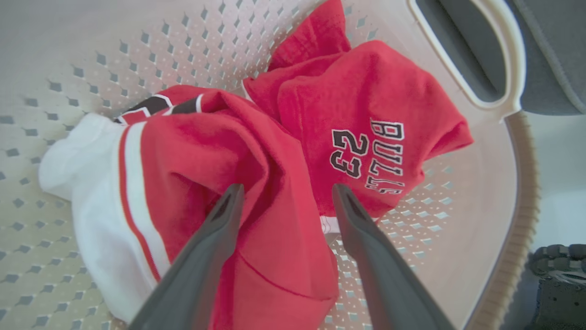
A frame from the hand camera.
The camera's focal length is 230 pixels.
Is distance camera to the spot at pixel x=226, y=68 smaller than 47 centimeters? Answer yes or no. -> yes
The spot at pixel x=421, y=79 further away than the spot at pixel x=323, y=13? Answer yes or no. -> no
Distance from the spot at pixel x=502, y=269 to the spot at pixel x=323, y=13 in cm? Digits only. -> 20.0
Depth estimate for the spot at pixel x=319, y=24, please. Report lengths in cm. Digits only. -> 17.2
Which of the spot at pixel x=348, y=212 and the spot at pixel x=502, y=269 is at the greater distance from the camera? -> spot at pixel x=502, y=269
